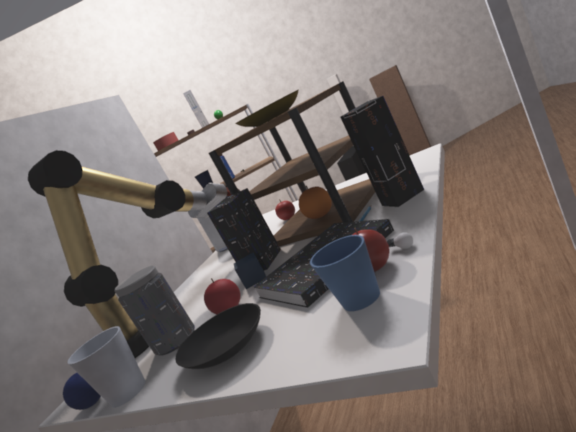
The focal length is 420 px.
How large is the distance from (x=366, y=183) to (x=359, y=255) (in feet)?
1.91

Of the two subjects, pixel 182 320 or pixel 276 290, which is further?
pixel 182 320

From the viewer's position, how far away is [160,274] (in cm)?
78.3

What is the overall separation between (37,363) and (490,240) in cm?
194.0

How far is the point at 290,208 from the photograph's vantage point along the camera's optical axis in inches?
48.10

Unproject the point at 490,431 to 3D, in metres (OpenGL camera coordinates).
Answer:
(0.559, -0.594, -1.163)

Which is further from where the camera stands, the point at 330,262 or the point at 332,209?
the point at 332,209

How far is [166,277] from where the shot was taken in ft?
4.63

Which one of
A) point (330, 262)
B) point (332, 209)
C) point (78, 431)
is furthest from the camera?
point (332, 209)

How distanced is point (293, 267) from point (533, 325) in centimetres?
108.8

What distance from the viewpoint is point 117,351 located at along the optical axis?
0.67 metres

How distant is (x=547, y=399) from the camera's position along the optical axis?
3.834 feet

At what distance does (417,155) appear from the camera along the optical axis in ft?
3.95

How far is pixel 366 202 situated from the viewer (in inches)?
40.13

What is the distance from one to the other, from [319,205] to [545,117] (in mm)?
1029

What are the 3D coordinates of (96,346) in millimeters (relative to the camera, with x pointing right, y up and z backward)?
(-326, -223, -720)

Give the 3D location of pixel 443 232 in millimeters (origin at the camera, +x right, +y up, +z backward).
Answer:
(886, -96, -2397)

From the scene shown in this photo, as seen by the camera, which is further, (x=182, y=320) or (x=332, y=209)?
(x=332, y=209)

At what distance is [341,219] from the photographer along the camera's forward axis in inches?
36.06

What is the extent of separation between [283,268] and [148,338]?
10.86 inches

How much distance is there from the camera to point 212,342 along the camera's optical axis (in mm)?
713

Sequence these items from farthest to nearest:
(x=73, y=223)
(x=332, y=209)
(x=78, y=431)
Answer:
(x=332, y=209) → (x=73, y=223) → (x=78, y=431)

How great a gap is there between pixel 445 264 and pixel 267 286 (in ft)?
5.07
